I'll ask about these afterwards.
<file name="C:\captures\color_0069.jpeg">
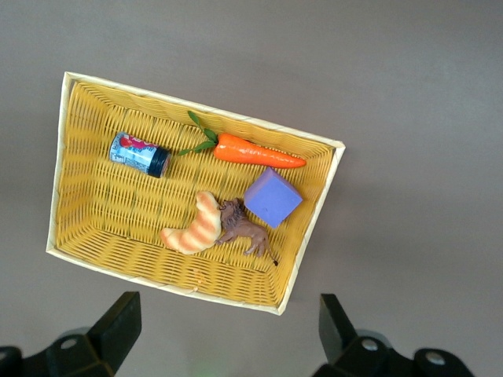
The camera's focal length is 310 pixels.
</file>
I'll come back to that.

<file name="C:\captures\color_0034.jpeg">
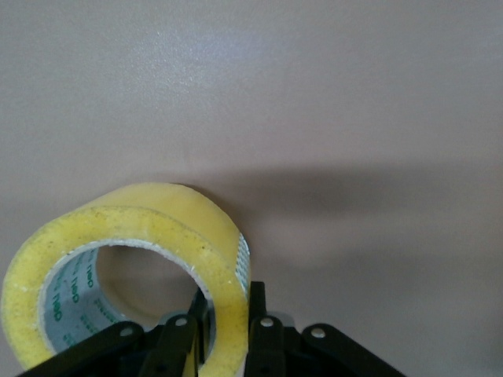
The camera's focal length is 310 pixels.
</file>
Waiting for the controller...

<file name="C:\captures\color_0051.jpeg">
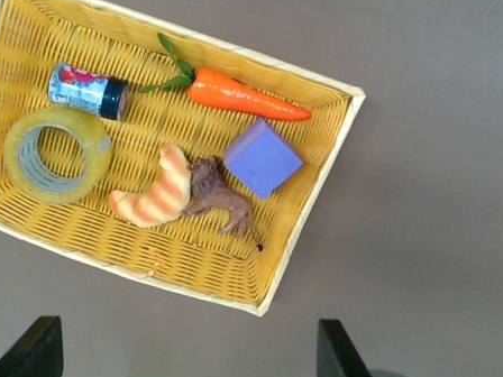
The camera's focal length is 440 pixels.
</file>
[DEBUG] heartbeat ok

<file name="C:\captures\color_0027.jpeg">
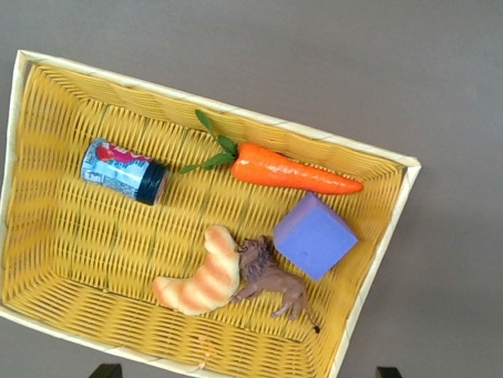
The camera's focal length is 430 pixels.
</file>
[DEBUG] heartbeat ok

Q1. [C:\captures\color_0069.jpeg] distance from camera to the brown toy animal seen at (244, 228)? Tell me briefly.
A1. Approximately 49.2 centimeters.

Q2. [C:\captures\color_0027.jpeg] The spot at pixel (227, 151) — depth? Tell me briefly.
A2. Approximately 46.0 centimeters.

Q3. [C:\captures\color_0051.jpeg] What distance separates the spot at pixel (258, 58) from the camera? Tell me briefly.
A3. 43.5 centimeters or so.

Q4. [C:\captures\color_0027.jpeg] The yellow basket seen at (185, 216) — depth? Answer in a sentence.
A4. The yellow basket seen at (185, 216) sits about 49.7 centimeters away.

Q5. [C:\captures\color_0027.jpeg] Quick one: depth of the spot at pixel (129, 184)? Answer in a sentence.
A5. I'd estimate 44.3 centimeters.

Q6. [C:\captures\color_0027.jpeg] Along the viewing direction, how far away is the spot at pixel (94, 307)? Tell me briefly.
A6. Depth: 50.4 centimeters.

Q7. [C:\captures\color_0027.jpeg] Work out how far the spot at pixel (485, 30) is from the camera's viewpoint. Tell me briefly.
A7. Roughly 44.0 centimeters from the viewpoint.

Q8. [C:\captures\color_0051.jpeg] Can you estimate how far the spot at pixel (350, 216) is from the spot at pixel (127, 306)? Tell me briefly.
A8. About 32.9 centimeters.

